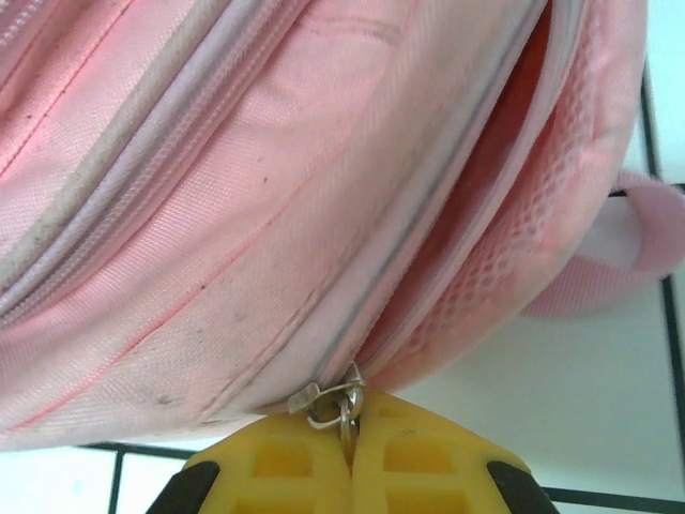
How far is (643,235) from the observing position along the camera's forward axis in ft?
0.460

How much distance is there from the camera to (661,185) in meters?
0.139

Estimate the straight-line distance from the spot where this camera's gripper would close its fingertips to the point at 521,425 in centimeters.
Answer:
7.5

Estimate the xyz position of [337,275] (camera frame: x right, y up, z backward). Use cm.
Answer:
(-0.1, -0.3, -7.7)

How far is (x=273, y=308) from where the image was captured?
0.245 feet

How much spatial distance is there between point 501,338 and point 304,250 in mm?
96

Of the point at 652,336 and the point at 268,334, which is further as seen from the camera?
the point at 652,336

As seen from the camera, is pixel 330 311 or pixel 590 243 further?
pixel 590 243

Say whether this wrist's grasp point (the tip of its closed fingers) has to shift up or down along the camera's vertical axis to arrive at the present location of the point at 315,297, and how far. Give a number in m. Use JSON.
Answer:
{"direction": "up", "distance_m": 0.028}

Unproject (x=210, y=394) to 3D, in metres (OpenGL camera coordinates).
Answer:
(-0.023, -0.023, -0.074)

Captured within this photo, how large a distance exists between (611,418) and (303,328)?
0.374 ft

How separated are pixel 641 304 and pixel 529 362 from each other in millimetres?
40

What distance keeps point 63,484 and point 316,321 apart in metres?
0.167

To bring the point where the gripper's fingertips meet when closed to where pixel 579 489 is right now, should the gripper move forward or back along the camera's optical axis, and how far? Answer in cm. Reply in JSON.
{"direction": "forward", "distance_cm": 3.7}

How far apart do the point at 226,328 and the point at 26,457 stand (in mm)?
171

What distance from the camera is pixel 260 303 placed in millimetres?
75

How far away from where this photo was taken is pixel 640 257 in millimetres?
139

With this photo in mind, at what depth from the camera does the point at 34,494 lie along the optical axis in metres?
0.174

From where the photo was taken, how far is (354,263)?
78 millimetres

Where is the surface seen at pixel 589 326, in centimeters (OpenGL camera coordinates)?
(8.2, -2.1, -13.9)

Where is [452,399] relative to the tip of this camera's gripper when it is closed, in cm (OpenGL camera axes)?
(3.6, -1.3, -5.1)

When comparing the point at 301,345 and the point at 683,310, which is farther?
the point at 683,310

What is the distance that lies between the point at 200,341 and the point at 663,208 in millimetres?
149

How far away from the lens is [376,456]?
0.065 meters

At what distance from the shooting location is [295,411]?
0.256 feet
